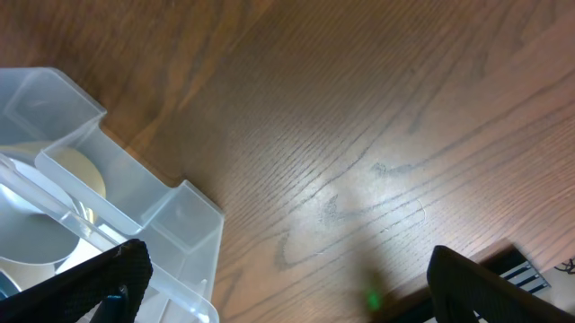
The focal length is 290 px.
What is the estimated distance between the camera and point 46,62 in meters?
0.27

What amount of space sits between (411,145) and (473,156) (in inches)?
2.65

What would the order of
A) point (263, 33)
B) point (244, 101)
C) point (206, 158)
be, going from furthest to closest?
point (206, 158)
point (244, 101)
point (263, 33)

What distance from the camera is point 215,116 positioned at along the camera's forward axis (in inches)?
11.36

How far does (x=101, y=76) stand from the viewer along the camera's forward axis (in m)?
0.28

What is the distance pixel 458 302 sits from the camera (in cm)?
8.0

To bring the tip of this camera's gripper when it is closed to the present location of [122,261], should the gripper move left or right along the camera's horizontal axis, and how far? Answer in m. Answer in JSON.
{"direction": "left", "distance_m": 0.045}

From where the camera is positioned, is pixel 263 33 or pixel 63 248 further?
pixel 63 248

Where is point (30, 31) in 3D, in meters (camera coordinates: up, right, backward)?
(0.116, -0.229, -0.260)

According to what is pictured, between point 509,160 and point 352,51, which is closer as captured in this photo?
point 352,51

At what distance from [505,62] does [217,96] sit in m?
0.26

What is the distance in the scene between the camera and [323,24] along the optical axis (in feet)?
0.82

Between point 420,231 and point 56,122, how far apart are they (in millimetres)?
413

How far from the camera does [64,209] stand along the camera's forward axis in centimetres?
18.8

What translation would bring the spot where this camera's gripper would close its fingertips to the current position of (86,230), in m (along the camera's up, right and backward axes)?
(-0.012, -0.132, -0.098)

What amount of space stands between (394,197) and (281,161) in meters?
0.13

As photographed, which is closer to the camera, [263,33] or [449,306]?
[449,306]

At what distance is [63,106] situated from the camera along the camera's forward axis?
28.6cm

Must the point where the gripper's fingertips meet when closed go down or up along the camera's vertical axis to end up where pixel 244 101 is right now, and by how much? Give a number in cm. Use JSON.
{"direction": "up", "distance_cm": 9.1}

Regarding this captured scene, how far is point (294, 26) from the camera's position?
0.824 ft

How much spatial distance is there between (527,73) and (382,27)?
0.463 feet

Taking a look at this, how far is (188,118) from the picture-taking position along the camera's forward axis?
291 millimetres

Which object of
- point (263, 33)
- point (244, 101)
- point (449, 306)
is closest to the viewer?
point (449, 306)

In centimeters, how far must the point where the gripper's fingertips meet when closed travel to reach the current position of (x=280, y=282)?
31.6

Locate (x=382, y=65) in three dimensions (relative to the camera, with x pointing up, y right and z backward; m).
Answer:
(0.086, 0.088, -0.262)

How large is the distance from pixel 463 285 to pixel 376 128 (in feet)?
0.74

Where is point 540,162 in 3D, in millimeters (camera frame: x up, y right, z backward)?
(-3, 264, -298)
